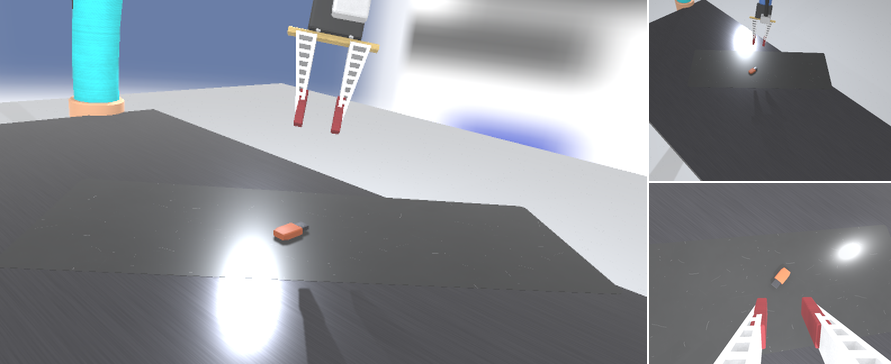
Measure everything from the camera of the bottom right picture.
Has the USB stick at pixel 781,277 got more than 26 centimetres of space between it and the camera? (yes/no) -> no
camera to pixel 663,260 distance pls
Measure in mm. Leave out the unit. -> 203
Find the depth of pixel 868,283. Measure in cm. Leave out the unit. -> 22.0
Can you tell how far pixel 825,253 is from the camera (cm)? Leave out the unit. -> 22.6
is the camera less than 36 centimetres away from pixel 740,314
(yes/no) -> yes
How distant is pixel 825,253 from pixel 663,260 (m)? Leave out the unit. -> 0.290
